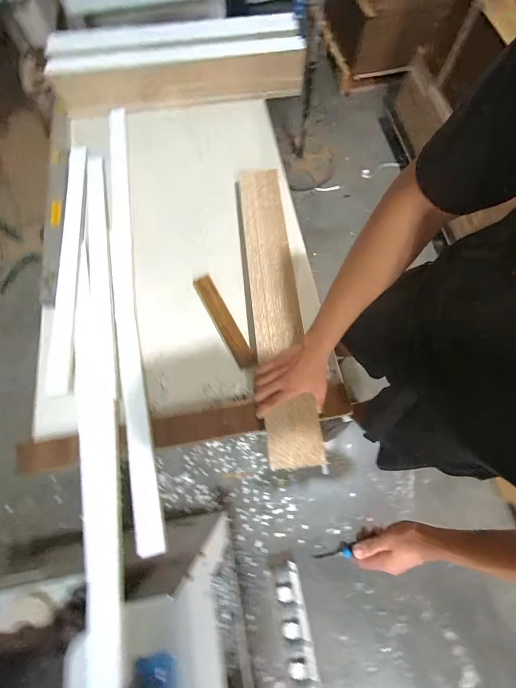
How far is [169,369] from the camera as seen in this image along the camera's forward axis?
66.6cm

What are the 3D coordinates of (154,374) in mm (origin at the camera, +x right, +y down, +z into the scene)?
(-240, 71, 664)

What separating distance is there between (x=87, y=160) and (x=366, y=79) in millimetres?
2123

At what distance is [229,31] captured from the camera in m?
0.845

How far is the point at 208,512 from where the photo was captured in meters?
1.279

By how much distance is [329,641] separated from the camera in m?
1.158

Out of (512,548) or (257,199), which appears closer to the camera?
(512,548)

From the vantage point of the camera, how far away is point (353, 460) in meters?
1.356

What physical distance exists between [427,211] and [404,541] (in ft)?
1.643

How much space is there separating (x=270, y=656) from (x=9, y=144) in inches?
111.88

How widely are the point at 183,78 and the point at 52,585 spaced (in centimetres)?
150.1

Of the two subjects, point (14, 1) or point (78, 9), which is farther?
point (14, 1)

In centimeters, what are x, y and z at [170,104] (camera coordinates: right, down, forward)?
(-28.5, -77.7, 92.8)

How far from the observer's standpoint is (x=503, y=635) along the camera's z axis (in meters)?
1.148

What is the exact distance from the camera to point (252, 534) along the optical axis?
125.5 centimetres

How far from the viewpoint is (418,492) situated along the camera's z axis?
1260 mm

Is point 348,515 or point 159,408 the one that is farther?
point 348,515

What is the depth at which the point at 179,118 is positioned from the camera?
959 mm

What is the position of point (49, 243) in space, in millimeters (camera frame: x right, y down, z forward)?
(-537, -260, 737)

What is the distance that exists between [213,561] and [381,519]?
728 millimetres

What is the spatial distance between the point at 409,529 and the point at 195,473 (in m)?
1.061

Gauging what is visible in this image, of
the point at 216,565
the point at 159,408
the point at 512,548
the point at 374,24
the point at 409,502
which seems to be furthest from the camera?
the point at 374,24

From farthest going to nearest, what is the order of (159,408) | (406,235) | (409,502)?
(409,502), (159,408), (406,235)
